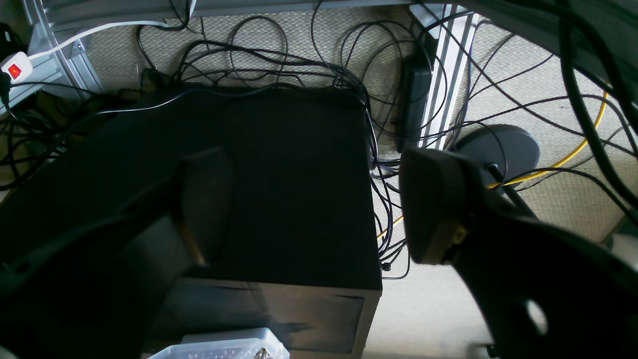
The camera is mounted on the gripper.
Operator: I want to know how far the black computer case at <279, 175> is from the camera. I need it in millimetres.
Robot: Approximately 378 mm.
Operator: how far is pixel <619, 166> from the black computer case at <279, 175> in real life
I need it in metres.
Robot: They're about 0.872 m apart.
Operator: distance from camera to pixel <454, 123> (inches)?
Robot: Somewhere near 24.9 in.
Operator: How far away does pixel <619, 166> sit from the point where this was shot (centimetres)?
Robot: Estimated at 67.9 cm.
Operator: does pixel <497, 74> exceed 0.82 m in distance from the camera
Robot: no
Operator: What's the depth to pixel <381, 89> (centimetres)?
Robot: I'd estimate 61.3 cm.
